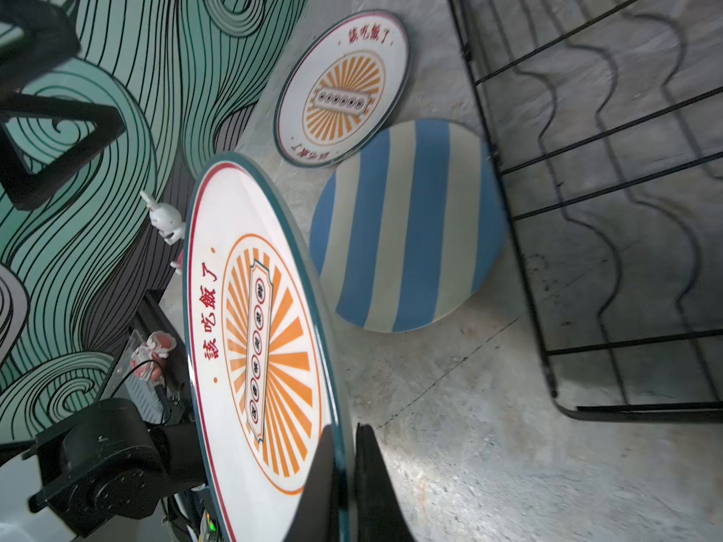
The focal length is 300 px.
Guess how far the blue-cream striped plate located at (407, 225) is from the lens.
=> Close to 29.4 centimeters.
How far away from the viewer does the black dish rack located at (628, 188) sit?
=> 21.2 centimeters, roughly.
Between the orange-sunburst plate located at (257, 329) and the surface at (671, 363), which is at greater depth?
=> That would be the surface at (671, 363).
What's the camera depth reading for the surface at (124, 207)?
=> 45.8 centimeters, roughly.
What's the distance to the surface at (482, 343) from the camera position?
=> Roughly 24.2 centimeters from the viewpoint.
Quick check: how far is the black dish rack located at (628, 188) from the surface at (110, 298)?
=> It comes to 66.9 centimeters.
